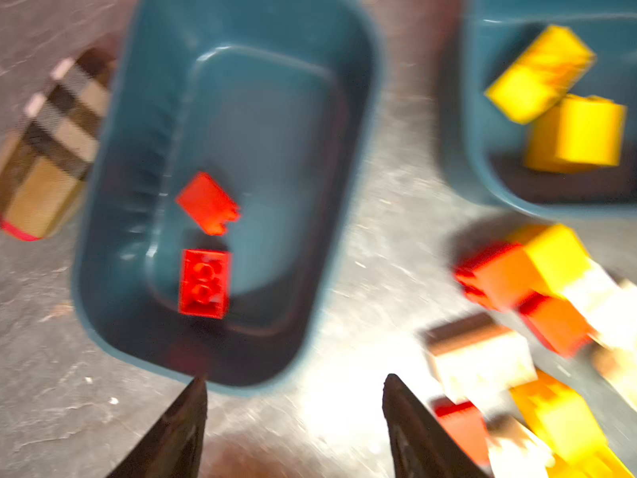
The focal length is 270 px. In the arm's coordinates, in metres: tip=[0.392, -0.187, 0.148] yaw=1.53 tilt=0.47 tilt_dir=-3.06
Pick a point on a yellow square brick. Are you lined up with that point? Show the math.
Yellow square brick: at (557, 414)
Spot straight below the gripper: (302, 306)
Offset right in the picture ≈ 0.184 m
Offset up in the picture ≈ -0.071 m
Picture right, in the arm's axes = (cos(yaw), sin(yaw)) = (cos(1.53), sin(1.53)) = (0.041, 0.999)
Picture up, in the arm's axes = (-sin(yaw), cos(yaw)) = (-0.999, 0.041)
Move = offset right · picture right + offset up · picture up = 0.184 · (0.041, 0.999) + (-0.071) · (-0.999, 0.041) = (0.078, 0.181) m
New position = tip + move = (0.392, -0.187) + (0.078, 0.181) = (0.470, -0.006) m
Distance to move = √(0.078² + 0.181²) = 0.197 m
Lined up (within 0.02 m)? 0.197 ≥ 0.02, so no
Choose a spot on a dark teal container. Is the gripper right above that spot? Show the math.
Dark teal container: at (249, 82)
Spot straight below the gripper: (302, 306)
Offset right in the picture ≈ -0.043 m
Offset up in the picture ≈ 0.172 m
Picture right, in the arm's axes = (cos(yaw), sin(yaw)) = (cos(1.53), sin(1.53)) = (0.041, 0.999)
Picture up, in the arm's axes = (-sin(yaw), cos(yaw)) = (-0.999, 0.041)
Move = offset right · picture right + offset up · picture up = -0.043 · (0.041, 0.999) + 0.172 · (-0.999, 0.041) = (-0.174, -0.036) m
New position = tip + move = (0.392, -0.187) + (-0.174, -0.036) = (0.218, -0.223) m
Distance to move = √((-0.174)² + (-0.036)²) = 0.178 m
Lined up (within 0.02 m)? 0.178 ≥ 0.02, so no
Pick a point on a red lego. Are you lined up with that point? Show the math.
Red lego: at (204, 200)
Spot straight below the gripper: (302, 306)
Offset right in the picture ≈ -0.078 m
Offset up in the picture ≈ 0.079 m
Picture right, in the arm's axes = (cos(yaw), sin(yaw)) = (cos(1.53), sin(1.53)) = (0.041, 0.999)
Picture up, in the arm's axes = (-sin(yaw), cos(yaw)) = (-0.999, 0.041)
Move = offset right · picture right + offset up · picture up = -0.078 · (0.041, 0.999) + 0.079 · (-0.999, 0.041) = (-0.082, -0.075) m
New position = tip + move = (0.392, -0.187) + (-0.082, -0.075) = (0.310, -0.262) m
Distance to move = √((-0.082)² + (-0.075)²) = 0.111 m
Lined up (within 0.02 m)? 0.111 ≥ 0.02, so no
